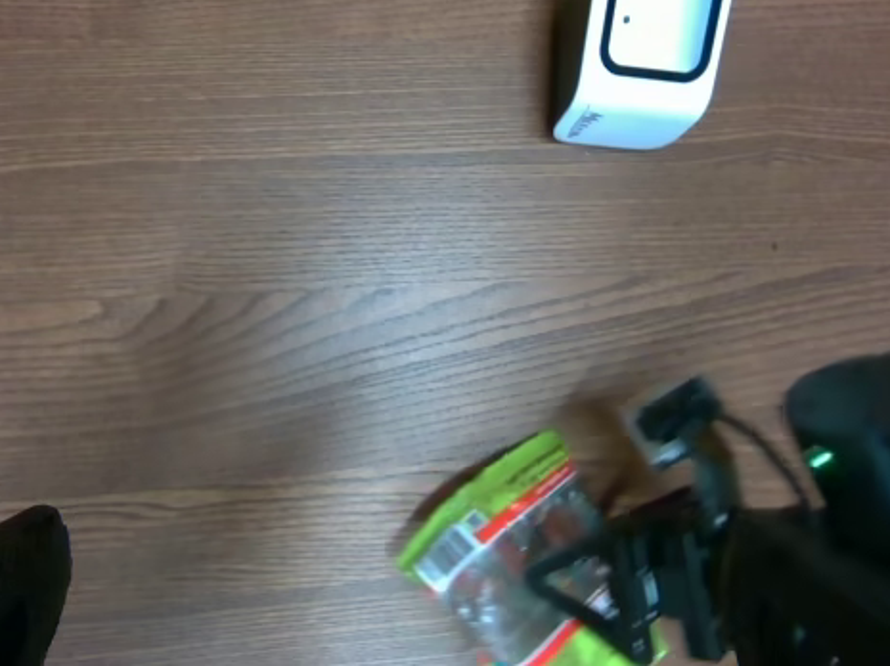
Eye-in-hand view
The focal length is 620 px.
[request] Lateral offset direction of the white barcode scanner at <642, 25> relative to the TCP: left or right?
[reply] right
[request] What depth does the camera see the white barcode scanner at <642, 25> at in millimetres? Number only.
[reply] 376
[request] In the wrist camera, up or down from the end effector centerline, how far is the white barcode scanner at <642, 25> in millimetres? Number only. Use signs: + is up.
[reply] 70
[request] How far off is the snack packet at <519, 511> from whoever took this picture in millimetres? Number only.
[reply] 376
[request] Tell me whether the snack packet at <519, 511> is left or right of the end effector.
[reply] right
